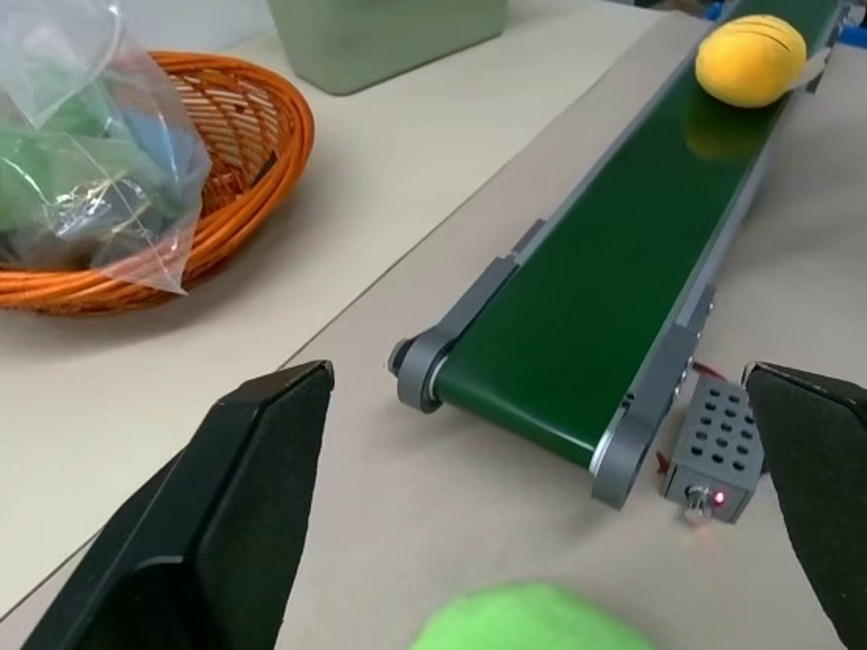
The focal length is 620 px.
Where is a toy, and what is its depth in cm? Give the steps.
Location: (751, 57)
Endpoints: (710, 34), (792, 87)
Size in the image = √((792 − 710)² + (87 − 34)²) = 98 px
Physical size ≈ 6.9 cm
Depth = focal length × physical size / size in the image = 620 × 6.9 / 98 = 43.7 cm
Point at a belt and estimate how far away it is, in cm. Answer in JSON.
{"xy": [610, 297], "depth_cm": 30.4}
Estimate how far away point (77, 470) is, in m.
0.311
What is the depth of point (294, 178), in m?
0.390
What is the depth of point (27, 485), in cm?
30.6
